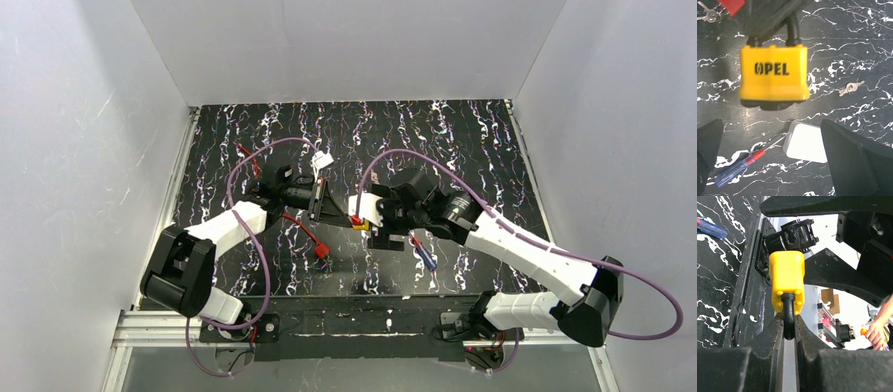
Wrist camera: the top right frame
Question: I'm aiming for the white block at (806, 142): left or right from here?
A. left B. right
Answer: B. right

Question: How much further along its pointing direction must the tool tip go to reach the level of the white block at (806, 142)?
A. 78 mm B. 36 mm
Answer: A. 78 mm

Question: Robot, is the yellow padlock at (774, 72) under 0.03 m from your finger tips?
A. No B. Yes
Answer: A. No

